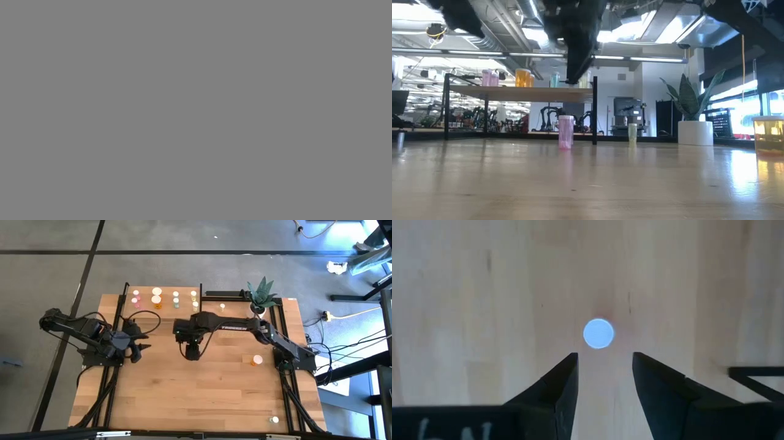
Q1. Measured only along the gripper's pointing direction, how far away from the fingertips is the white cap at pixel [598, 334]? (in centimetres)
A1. 6.7 cm

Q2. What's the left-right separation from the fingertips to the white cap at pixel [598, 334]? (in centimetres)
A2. 0.1 cm left

